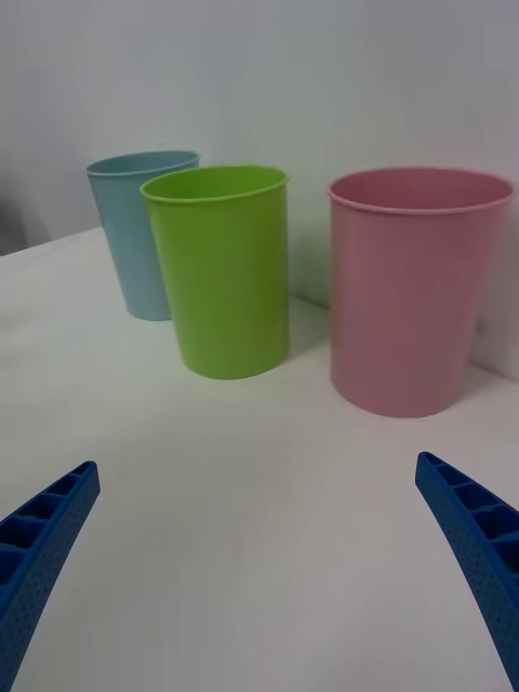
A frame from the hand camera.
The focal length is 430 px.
Checking: how far is pixel (154,456) from my camera right now? Answer: 42.5 cm
Which is closer: pixel (330,607), pixel (66,248)? Answer: pixel (330,607)
How far does the camera sit from pixel (147,304)? Answer: 64.2 cm
Please tell me whether pixel (427,613) or pixel (465,495) is farther from the camera. Answer: pixel (427,613)
Depth reading at pixel (24,226)? Answer: 160.7 cm
How much is the distance from pixel (154,456) to pixel (66,248)? Answer: 71.7 cm
Quick check: how far is pixel (147,304) from pixel (330,607)? Answer: 47.7 cm
